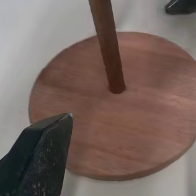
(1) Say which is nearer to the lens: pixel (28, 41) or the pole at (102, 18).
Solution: the pole at (102, 18)
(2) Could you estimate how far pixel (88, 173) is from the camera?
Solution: 16.9 centimetres
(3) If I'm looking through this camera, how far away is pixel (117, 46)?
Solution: 16.0 centimetres
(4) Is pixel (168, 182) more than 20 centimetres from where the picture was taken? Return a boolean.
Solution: false
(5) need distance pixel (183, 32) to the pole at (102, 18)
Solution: 14.8 centimetres
